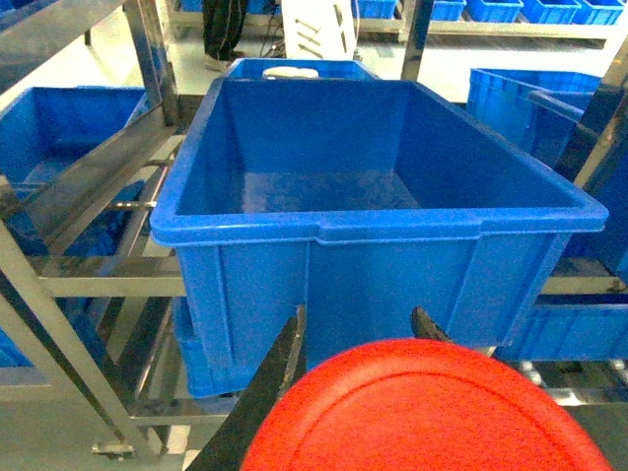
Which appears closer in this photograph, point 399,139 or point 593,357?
point 399,139

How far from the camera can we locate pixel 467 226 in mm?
289

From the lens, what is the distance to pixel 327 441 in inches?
2.50

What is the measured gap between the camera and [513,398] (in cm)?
6.8

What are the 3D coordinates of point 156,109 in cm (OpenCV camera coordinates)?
(-40.9, -32.8, 105.4)

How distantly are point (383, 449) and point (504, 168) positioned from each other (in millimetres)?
429

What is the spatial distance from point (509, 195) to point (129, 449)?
3.134ft

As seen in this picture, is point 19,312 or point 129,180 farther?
point 129,180

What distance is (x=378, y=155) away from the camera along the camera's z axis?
76.1 cm

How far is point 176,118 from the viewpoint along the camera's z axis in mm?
1123

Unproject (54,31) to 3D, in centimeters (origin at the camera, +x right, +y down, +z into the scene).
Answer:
(-40.5, -32.0, 63.9)

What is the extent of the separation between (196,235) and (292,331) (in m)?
0.198

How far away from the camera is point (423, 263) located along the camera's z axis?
0.320m

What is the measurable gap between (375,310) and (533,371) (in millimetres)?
752

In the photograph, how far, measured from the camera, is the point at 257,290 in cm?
31.8

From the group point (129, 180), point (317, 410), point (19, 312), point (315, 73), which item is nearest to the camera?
point (317, 410)

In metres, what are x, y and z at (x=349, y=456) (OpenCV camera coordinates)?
(0.006, 0.035, 0.061)

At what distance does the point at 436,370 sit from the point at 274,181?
0.673 metres

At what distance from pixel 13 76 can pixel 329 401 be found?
0.660 metres

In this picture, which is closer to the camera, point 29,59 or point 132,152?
point 29,59

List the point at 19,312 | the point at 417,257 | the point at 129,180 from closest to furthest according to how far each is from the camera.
the point at 417,257, the point at 19,312, the point at 129,180

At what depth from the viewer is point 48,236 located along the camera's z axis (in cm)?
57.5

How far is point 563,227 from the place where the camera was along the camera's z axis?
30.5 centimetres
